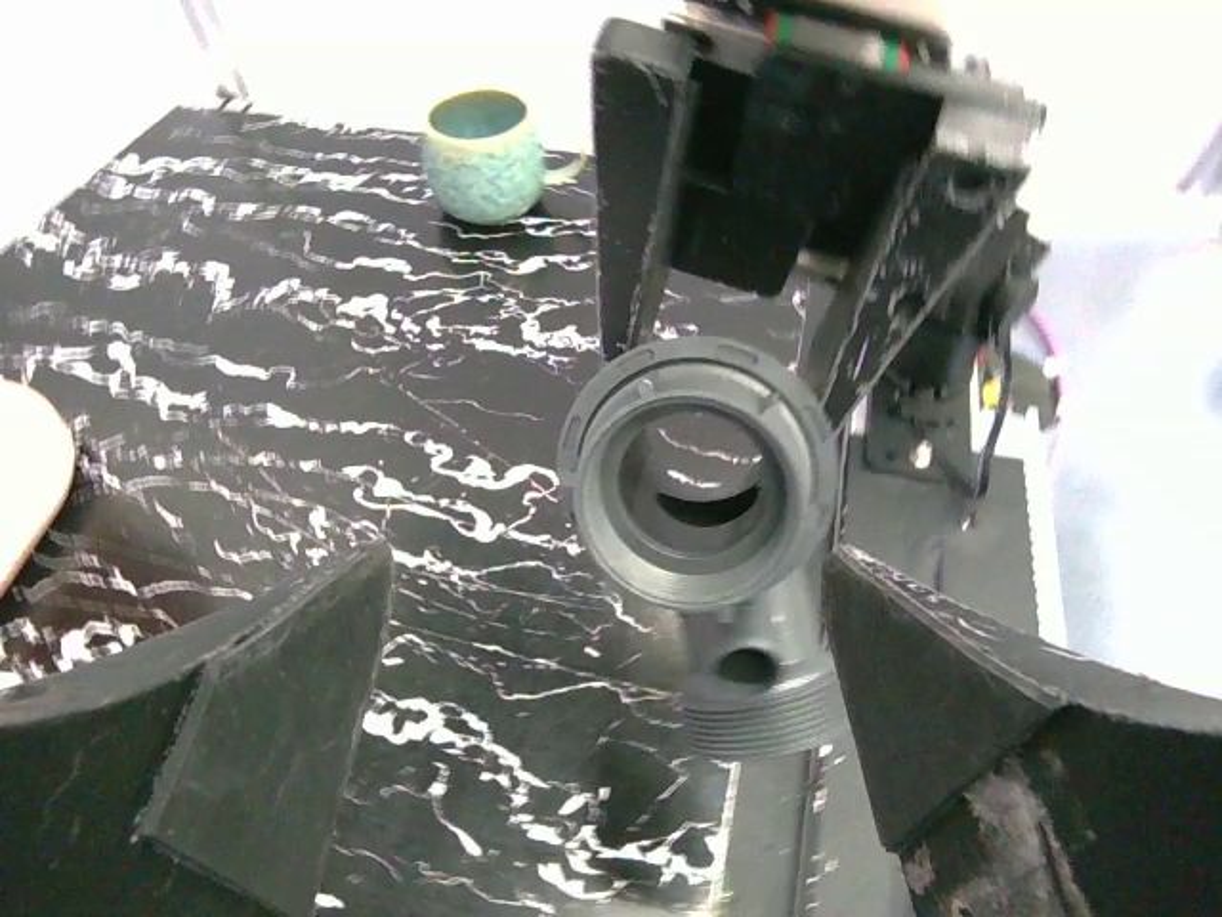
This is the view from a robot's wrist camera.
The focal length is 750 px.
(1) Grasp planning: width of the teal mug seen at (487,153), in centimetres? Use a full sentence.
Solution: The teal mug seen at (487,153) has a width of 10 cm.
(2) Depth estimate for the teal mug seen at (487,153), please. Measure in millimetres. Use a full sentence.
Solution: Seen from the camera, the teal mug seen at (487,153) lies at a depth of 603 mm.
